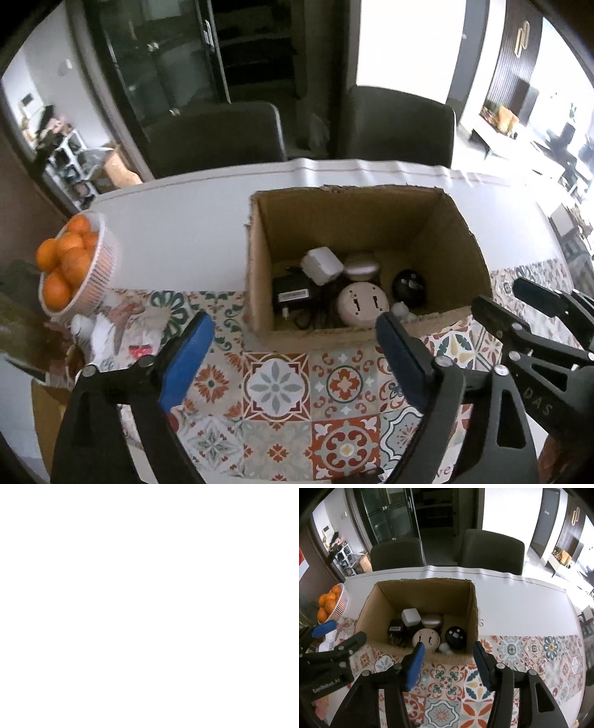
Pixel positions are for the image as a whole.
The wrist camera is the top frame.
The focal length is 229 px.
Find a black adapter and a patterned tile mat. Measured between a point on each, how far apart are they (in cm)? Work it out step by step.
Black adapter: pixel (292, 294), depth ≈ 29.2 cm
Patterned tile mat: pixel (279, 384), depth ≈ 27.4 cm
Gap in the image plane ≈ 12.5 cm
Depth gap = 29.2 - 27.4 = 1.8 cm
Distance = √(gap in the image plane² + depth gap²) = √(12.5² + 1.8²) = 12.6 cm
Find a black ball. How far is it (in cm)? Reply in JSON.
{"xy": [408, 285], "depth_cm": 29.1}
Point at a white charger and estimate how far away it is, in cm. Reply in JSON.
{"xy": [321, 265], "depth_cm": 29.2}
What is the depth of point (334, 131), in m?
1.422
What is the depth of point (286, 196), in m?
0.235
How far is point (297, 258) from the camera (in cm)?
34.8
